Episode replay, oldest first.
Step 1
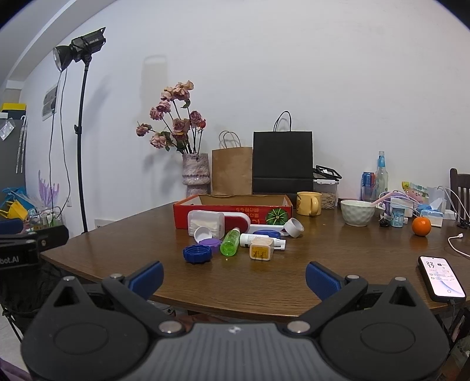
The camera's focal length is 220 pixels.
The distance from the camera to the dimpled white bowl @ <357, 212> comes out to 58 centimetres.
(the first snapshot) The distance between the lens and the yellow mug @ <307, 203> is 75 centimetres.
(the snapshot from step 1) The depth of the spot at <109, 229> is 61 centimetres.
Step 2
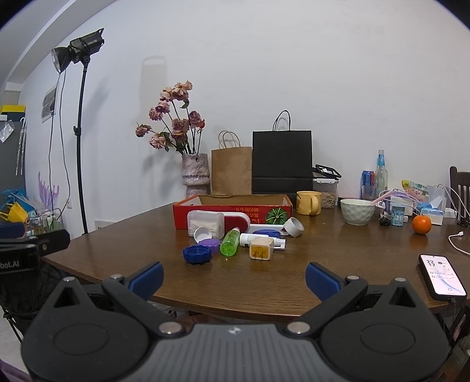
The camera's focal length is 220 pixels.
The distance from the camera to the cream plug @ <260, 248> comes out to 40 centimetres.
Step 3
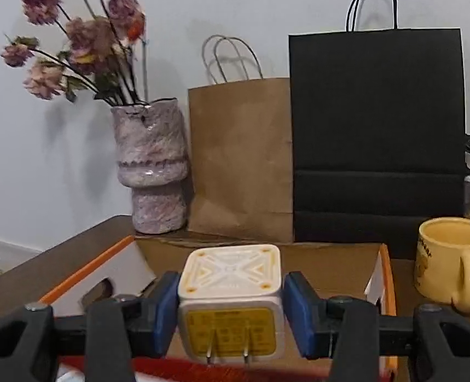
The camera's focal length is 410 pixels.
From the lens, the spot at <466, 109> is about 57 centimetres away.
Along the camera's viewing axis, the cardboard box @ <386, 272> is 38 centimetres out.
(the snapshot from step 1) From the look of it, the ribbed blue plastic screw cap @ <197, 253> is 39 centimetres from the camera.
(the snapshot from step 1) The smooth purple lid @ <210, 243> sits 45 centimetres from the camera.
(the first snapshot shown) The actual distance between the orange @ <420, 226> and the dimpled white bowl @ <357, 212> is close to 21 centimetres.
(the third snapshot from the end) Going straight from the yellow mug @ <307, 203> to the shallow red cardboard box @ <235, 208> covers 30 centimetres.
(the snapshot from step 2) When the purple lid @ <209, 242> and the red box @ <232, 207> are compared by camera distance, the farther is the red box.
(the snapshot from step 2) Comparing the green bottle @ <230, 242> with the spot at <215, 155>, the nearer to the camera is the green bottle @ <230, 242>.
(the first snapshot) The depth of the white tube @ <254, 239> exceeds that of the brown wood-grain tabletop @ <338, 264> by 6 centimetres.
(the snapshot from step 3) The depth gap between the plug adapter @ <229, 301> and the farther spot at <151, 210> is 61 centimetres.
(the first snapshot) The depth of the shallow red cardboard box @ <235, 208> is 58 centimetres.
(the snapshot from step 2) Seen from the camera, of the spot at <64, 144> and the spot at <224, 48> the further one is the spot at <64, 144>.
